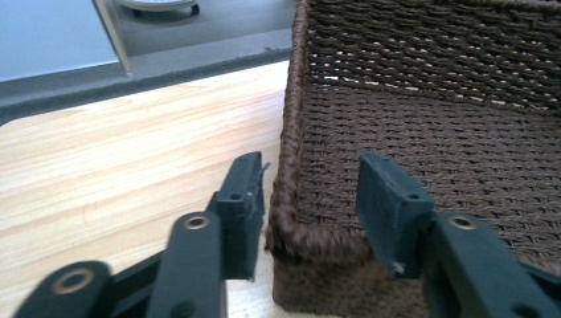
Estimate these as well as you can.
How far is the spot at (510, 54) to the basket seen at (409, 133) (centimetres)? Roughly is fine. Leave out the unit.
14
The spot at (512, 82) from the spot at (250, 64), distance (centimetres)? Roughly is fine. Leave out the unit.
122
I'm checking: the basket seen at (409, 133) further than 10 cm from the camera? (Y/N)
Y
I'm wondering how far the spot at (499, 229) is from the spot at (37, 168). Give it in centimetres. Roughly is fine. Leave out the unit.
40
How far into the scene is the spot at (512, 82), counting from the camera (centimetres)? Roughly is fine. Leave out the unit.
32
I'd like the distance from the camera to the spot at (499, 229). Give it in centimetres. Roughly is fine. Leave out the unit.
23
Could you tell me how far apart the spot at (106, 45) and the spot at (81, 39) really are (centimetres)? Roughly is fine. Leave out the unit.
9
